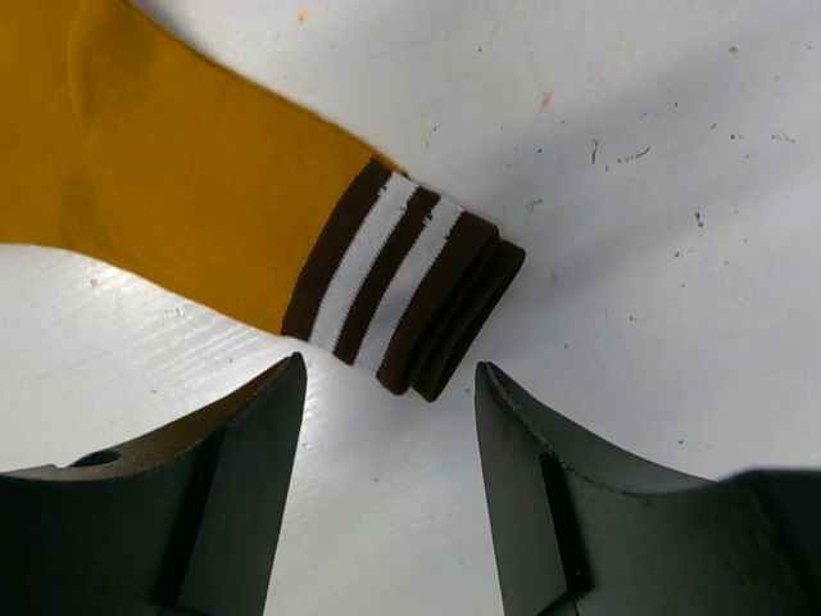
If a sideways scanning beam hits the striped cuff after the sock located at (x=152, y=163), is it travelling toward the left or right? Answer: Right
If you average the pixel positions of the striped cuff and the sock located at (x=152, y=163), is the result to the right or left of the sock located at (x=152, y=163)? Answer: Right
